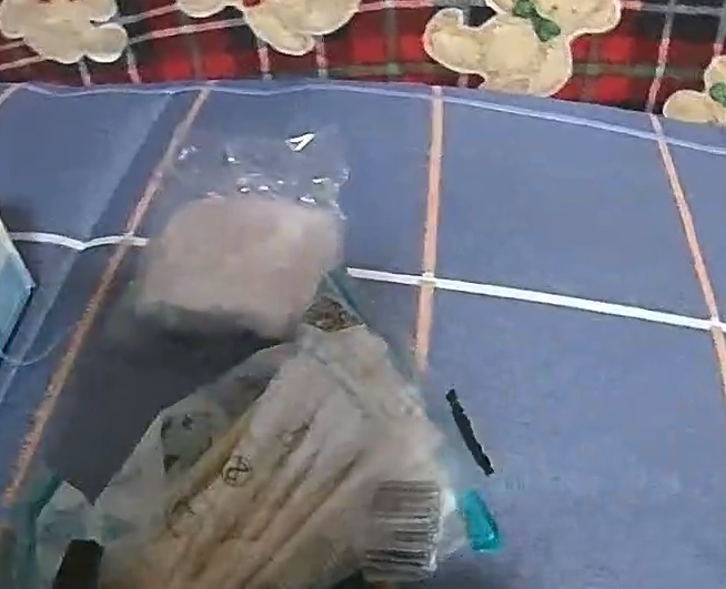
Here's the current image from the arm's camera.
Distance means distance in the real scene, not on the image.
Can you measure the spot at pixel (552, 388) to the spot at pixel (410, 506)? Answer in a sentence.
The straight-line distance between the spot at pixel (552, 388) and the spot at pixel (410, 506) is 0.074 meters.
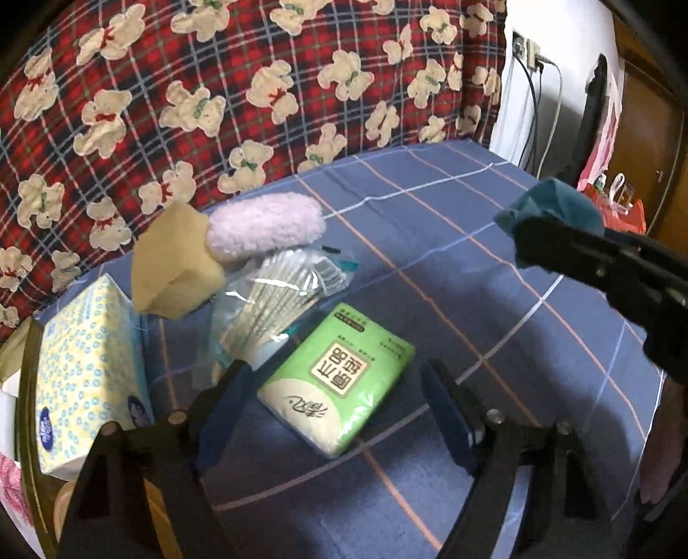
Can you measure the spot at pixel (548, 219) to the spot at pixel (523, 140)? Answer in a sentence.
The straight-line distance between the spot at pixel (548, 219) and the spot at pixel (523, 140) is 0.745 meters.
